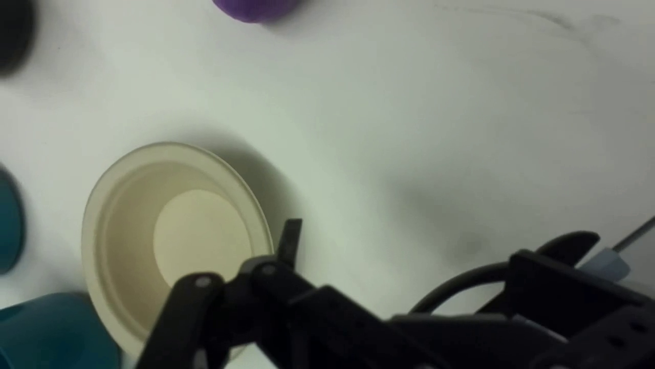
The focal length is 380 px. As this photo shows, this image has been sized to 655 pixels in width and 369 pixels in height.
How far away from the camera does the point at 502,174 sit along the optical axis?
22.2 cm

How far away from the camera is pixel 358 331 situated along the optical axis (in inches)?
3.28

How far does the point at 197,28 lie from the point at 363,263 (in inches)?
8.27

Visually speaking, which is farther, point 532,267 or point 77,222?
point 77,222

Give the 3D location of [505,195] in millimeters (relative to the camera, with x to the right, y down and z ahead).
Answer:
(105, 6, 222)

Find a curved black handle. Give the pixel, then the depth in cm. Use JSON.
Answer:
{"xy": [480, 274], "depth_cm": 22.1}

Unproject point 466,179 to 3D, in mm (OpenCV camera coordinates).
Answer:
(84, -3, 229)

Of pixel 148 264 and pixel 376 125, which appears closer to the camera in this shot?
pixel 376 125

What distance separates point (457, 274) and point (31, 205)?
37.6cm

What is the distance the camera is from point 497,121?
0.726 feet

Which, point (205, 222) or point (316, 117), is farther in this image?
point (205, 222)

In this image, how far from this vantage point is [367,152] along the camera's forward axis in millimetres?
247

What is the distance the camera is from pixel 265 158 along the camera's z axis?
27.0cm

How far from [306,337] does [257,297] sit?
0.02 m

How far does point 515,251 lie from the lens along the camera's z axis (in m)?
0.15

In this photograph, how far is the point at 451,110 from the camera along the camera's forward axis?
0.751ft

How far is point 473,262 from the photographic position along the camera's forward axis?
0.23 meters

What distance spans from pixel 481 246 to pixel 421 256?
36mm
